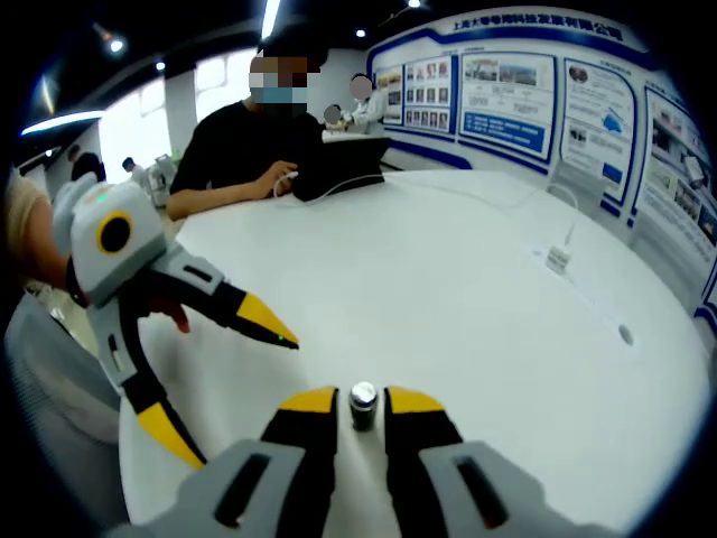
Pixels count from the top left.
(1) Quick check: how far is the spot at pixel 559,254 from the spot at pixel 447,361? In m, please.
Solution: 0.253
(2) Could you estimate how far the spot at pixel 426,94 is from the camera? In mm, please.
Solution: 2343
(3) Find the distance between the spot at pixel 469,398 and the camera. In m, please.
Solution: 0.151
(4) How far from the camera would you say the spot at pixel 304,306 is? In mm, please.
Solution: 233
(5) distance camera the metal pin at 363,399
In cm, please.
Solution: 10.6
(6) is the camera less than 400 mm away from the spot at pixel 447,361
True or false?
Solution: True.
